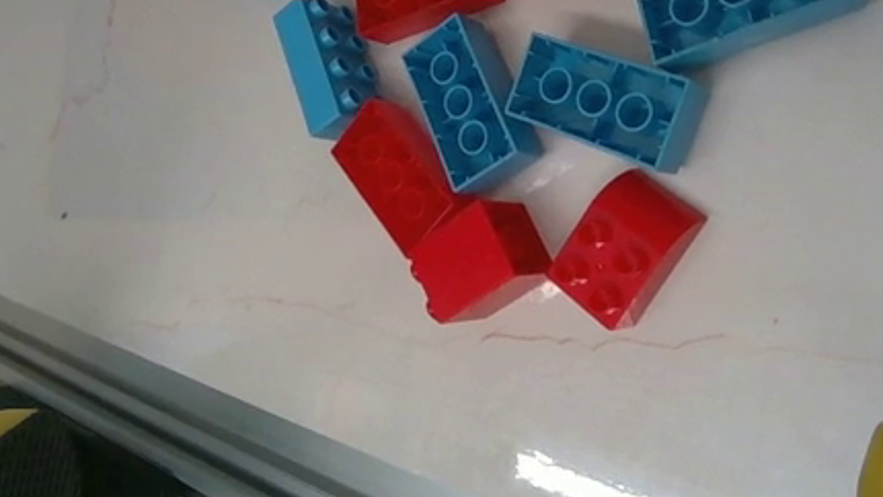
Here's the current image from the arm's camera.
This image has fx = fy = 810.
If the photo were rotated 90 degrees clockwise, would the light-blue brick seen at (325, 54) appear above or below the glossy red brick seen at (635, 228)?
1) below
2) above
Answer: 2
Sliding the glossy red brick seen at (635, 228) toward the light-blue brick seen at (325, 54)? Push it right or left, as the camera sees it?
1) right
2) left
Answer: 2
